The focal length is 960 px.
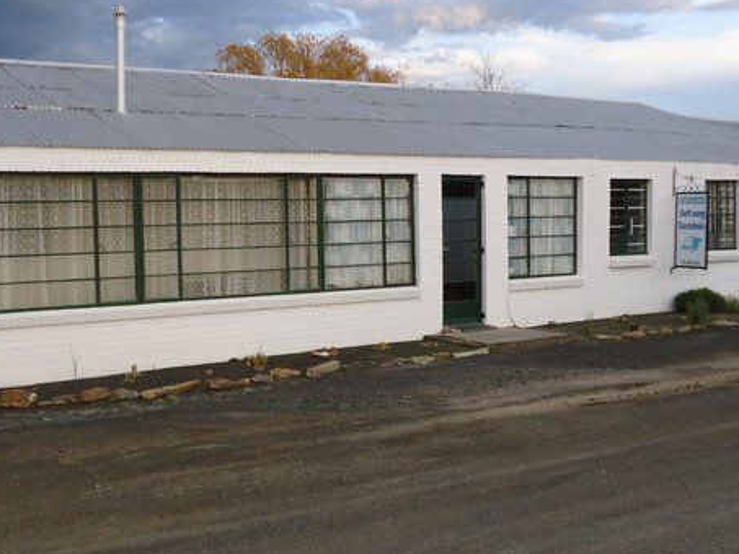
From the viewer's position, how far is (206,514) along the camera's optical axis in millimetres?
6230

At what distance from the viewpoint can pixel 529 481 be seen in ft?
23.1

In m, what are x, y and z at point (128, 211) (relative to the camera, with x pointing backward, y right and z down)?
(-11.52, -2.96, -0.81)

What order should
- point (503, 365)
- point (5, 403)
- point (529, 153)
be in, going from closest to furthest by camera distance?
point (5, 403) < point (503, 365) < point (529, 153)

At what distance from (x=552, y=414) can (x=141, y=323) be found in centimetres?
503

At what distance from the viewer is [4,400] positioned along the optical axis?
380 inches

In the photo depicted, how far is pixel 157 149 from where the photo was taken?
11497 mm

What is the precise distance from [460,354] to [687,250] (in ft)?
20.1

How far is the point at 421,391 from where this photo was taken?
10464 mm

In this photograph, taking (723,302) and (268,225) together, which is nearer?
(268,225)

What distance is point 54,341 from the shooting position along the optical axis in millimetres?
10861

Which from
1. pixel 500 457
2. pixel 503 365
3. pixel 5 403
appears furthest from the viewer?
pixel 503 365

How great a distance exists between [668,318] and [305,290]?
6873 mm

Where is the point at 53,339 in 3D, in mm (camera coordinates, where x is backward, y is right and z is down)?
(-10844, -3658, 729)

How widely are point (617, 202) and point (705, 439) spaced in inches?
365

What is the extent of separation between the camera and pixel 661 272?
17.4 meters

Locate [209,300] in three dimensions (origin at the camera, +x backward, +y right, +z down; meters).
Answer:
(-12.07, -2.04, 0.30)

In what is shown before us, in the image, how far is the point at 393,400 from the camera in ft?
32.9

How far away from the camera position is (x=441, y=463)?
297 inches

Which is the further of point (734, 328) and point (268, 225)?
point (734, 328)

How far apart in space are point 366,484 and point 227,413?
2.84 m

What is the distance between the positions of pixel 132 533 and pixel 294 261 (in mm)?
7443

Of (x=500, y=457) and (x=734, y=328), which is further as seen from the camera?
(x=734, y=328)
